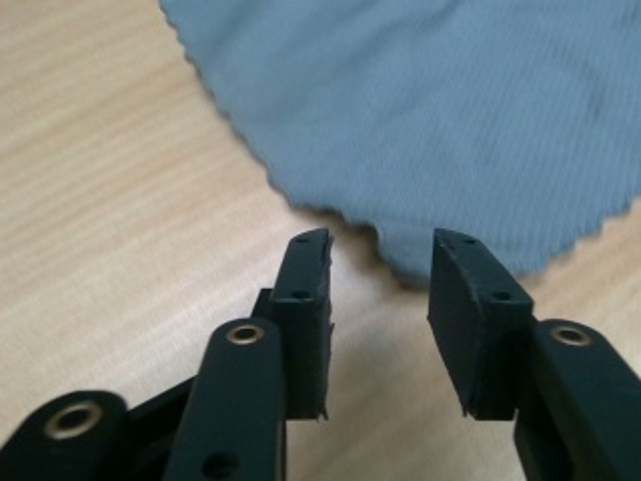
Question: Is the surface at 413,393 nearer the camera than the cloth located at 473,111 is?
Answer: Yep.

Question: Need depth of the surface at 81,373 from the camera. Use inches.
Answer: Somewhere near 5.0 in.

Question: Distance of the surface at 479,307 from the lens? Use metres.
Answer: About 0.071 m from the camera.

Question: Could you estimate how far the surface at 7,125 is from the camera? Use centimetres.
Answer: Around 17.8 cm.

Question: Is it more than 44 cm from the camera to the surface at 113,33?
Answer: Nope.

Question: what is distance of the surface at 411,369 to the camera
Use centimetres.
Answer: Looks like 11.8 cm.

